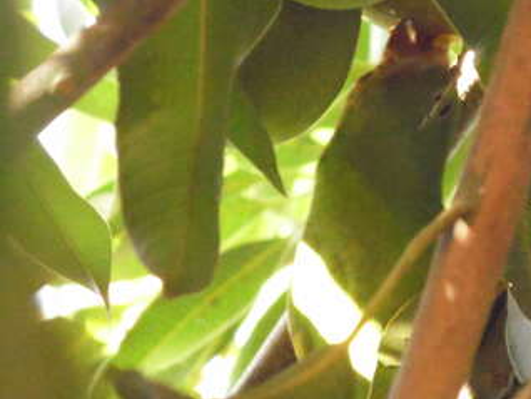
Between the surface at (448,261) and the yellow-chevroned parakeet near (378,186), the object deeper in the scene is the yellow-chevroned parakeet near (378,186).
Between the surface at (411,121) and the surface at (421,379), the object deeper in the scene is the surface at (411,121).
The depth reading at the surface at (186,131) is 97.9 cm.
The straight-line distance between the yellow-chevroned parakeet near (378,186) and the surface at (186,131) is 13.9 cm.
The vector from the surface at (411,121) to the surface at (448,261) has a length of 32.2 cm.
